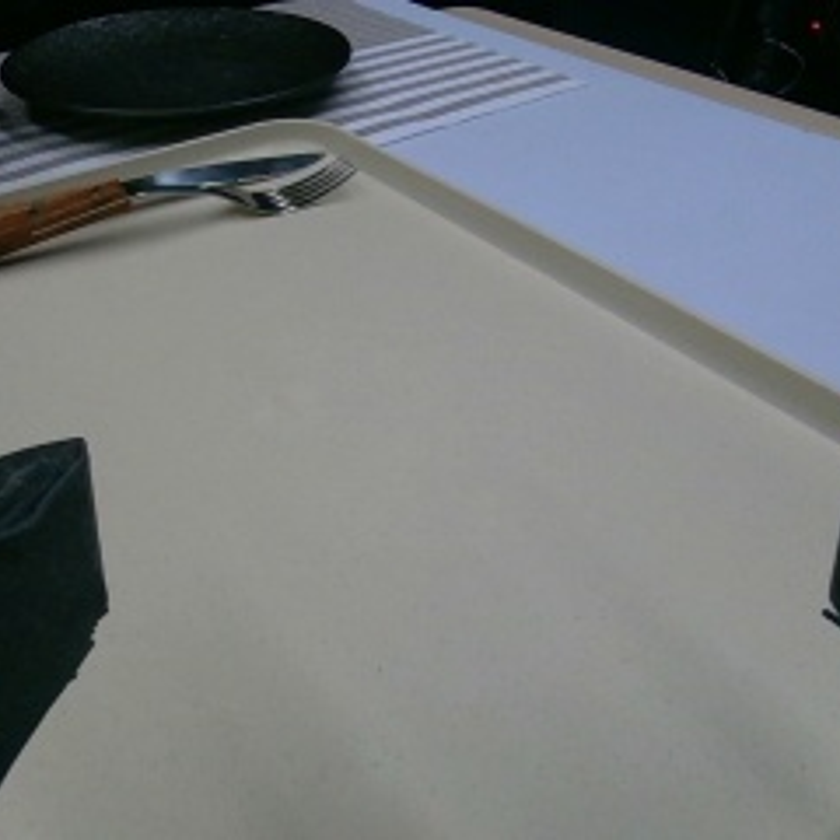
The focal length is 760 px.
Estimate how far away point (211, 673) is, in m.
0.18
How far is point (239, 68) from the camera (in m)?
0.48
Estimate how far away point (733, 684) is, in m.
0.17
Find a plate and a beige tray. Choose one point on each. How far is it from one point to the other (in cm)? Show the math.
Plate: at (162, 61), depth ≈ 49.7 cm
Beige tray: at (470, 488), depth ≈ 22.1 cm
Offset in the image plane ≈ 31.0 cm
Depth offset = 49.7 - 22.1 = 27.6 cm
Total distance = √(offset in the image plane² + depth offset²) = √(31.0² + 27.6²) = 41.5 cm
